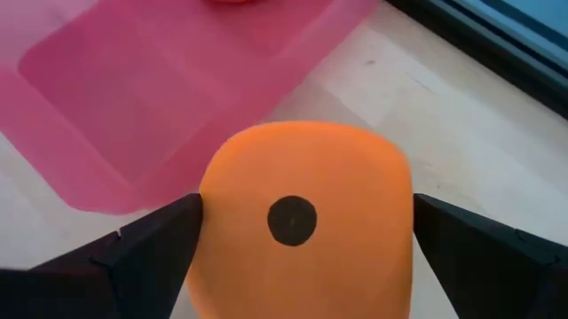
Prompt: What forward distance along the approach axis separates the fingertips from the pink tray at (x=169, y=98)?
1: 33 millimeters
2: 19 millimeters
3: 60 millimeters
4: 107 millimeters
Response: 4

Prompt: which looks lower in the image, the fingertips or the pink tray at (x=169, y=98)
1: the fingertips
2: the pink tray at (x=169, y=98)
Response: 1

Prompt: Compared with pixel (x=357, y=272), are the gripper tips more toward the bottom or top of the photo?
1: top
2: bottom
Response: 1

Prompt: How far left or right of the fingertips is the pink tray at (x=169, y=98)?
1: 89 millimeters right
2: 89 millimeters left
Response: 2

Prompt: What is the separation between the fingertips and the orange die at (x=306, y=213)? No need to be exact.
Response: 7 millimeters.

